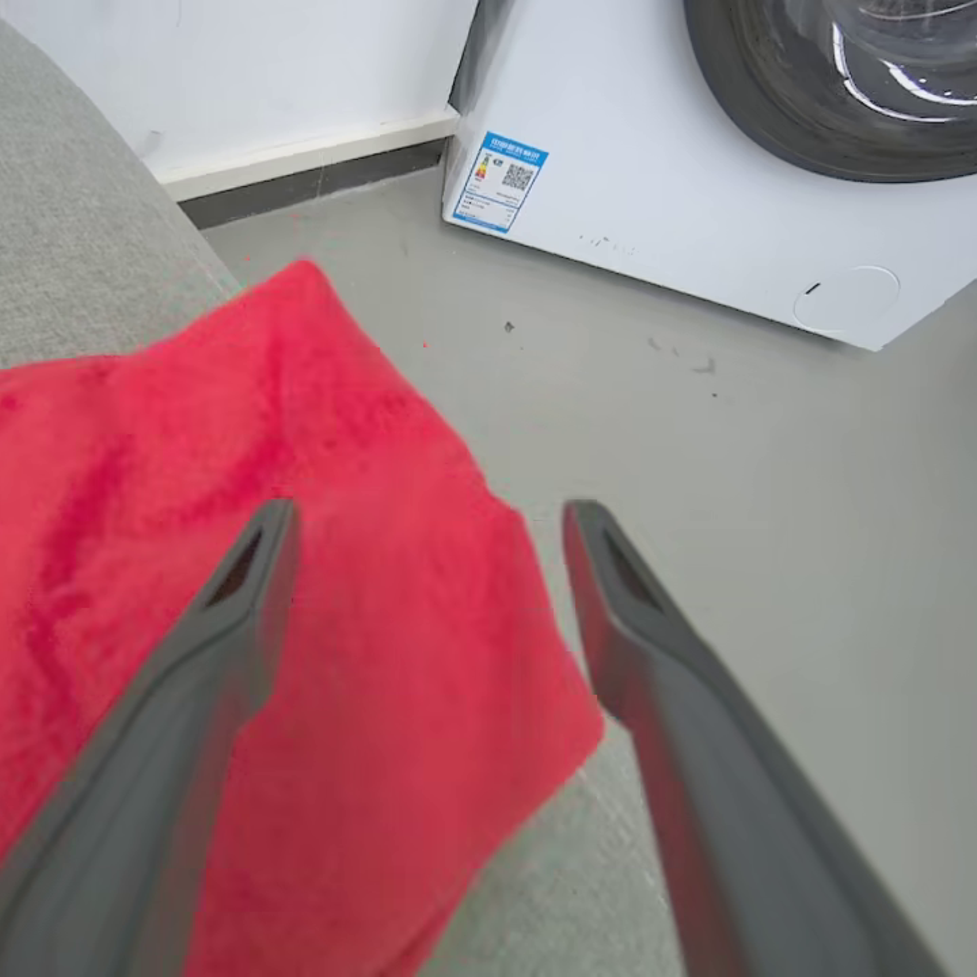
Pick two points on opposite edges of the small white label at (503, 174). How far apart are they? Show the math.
Actual size ~ 9.3 cm
Edge pixels: (483, 226), (516, 143)
Size in the image = sqrt((516 - 483)**2 + (226 - 143)**2) = 89 px
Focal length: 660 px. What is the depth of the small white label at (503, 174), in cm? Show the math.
Depth = focal length * actual size / size in the image = 660 * 9.3 / 89 = 69.0 cm
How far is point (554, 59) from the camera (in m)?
0.616
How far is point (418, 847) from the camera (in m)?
0.126
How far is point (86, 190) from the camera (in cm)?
20.9
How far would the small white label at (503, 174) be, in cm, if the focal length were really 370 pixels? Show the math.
Depth = focal length * actual size / size in the image = 370 * 9.3 / 89 = 38.7 cm
